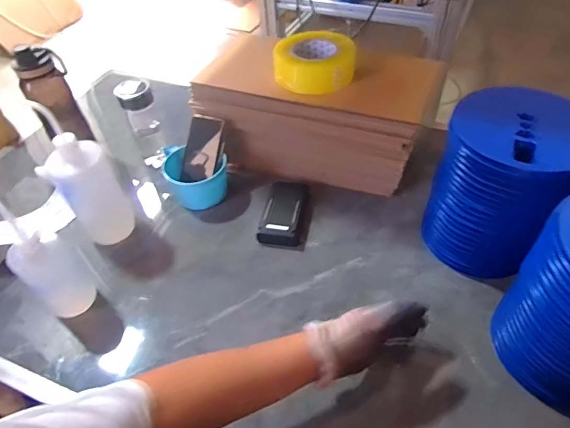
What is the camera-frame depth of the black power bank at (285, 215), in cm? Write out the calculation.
Edge pixels: (291, 182), (276, 246)
Real size across the view ≈ 11.7 cm
Apparent size = sqrt((291 - 276)^2 + (246 - 182)^2) = 66 px
Focal length ≈ 410 px
Distance from the camera = focal length * real size / apparent size = 410 * 11.7 / 66 = 72.7 cm
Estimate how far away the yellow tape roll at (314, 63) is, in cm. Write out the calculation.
Edge pixels: (272, 62), (355, 62)
Real size across the view ≈ 14.5 cm
Apparent size = 355 - 272 = 83 px
Distance from the camera = focal length * real size / apparent size = 410 * 14.5 / 83 = 71.6 cm
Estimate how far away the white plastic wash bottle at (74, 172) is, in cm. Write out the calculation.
Edge pixels: (25, 100), (133, 231)
Real size across the view ≈ 27.6 cm
Apparent size = sqrt((133 - 25)^2 + (231 - 100)^2) = 170 px
Distance from the camera = focal length * real size / apparent size = 410 * 27.6 / 170 = 66.6 cm
